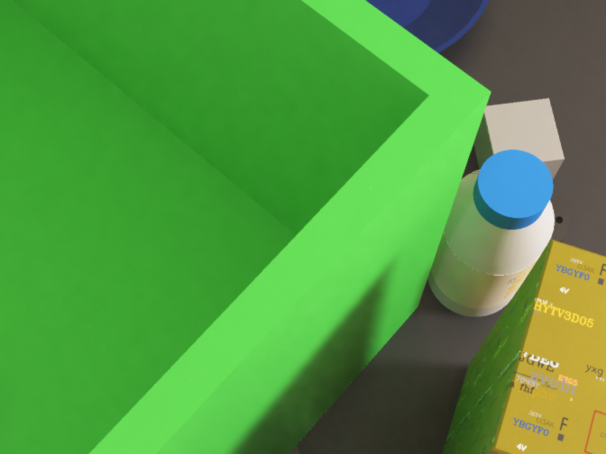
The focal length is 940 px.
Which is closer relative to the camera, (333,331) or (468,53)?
(333,331)

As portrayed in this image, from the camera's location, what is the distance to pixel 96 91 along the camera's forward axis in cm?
51.9

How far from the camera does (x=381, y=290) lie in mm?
346

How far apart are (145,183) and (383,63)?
25.0 centimetres

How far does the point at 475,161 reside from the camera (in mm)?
502

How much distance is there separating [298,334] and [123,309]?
0.216 metres

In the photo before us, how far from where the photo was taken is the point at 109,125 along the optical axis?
511 mm

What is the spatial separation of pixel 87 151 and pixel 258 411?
0.244 meters

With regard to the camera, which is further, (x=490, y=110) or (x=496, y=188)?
(x=490, y=110)

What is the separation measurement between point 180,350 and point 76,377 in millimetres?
53

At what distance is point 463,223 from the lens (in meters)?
0.395

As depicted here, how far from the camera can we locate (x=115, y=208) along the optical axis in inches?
19.41

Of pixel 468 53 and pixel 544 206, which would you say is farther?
pixel 468 53

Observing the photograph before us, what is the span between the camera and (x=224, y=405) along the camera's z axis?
0.260m

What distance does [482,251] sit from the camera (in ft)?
1.295

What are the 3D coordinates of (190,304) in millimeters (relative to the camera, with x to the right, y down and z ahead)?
(-57, 39, 473)

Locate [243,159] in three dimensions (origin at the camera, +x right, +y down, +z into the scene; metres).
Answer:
(-0.029, -0.032, 0.451)
